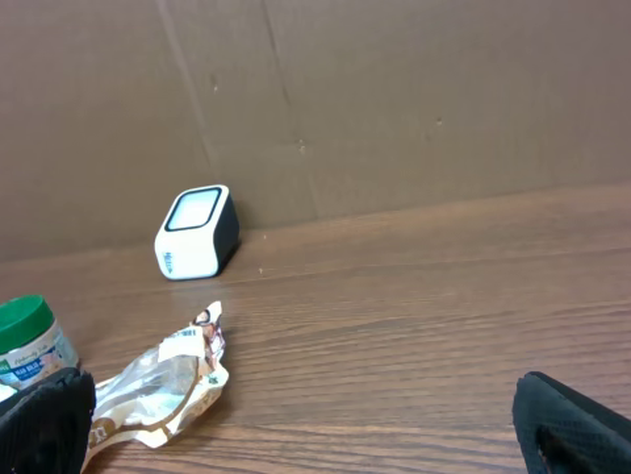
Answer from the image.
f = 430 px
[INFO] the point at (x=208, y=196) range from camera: 0.611 metres
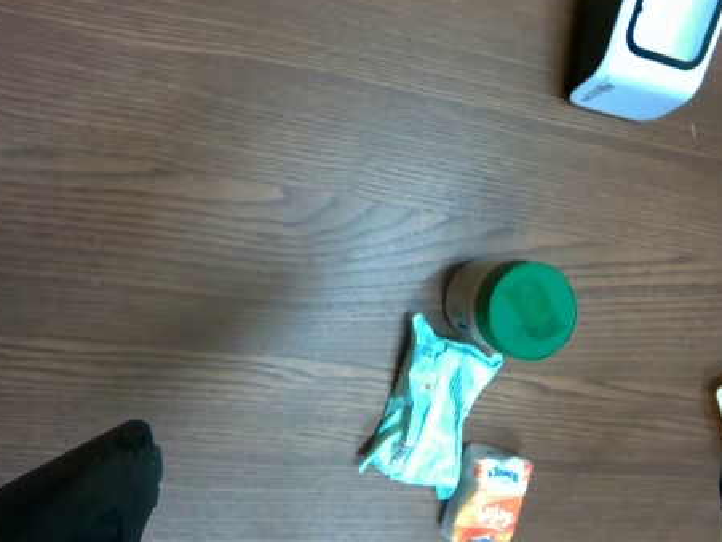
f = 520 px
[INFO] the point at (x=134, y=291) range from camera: 0.368 metres
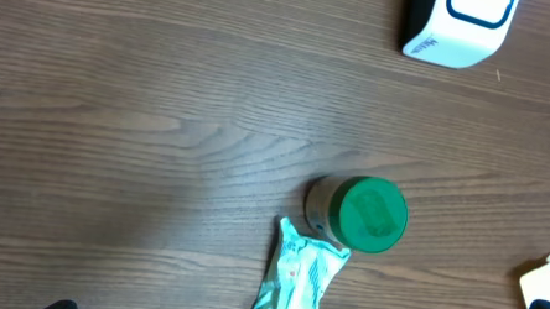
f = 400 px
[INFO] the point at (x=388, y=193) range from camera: 0.341 metres
